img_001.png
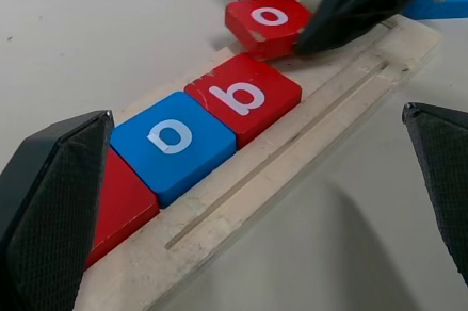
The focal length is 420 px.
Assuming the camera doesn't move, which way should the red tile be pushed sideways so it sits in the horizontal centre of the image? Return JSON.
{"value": "right"}
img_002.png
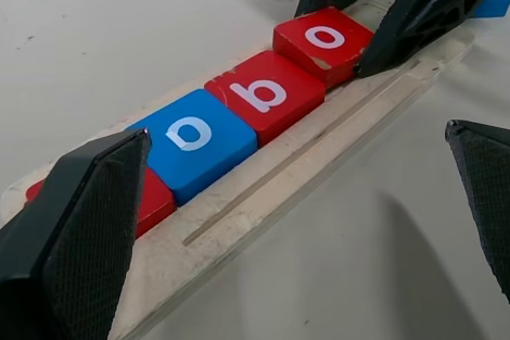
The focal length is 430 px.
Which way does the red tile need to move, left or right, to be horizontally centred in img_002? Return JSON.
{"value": "right"}
